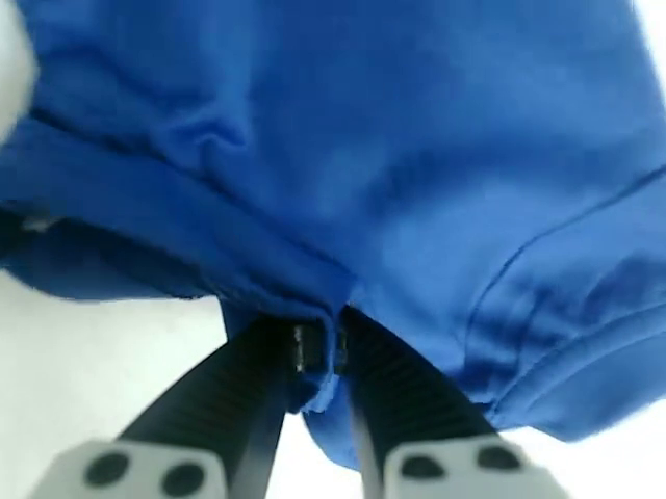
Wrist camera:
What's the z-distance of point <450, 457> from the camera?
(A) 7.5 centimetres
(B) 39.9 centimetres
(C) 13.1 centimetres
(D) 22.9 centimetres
(A) 7.5 centimetres

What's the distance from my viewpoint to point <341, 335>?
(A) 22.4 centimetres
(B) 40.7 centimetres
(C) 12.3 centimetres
(C) 12.3 centimetres

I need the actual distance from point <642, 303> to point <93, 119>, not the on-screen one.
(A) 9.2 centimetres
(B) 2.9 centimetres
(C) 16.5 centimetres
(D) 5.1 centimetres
(C) 16.5 centimetres

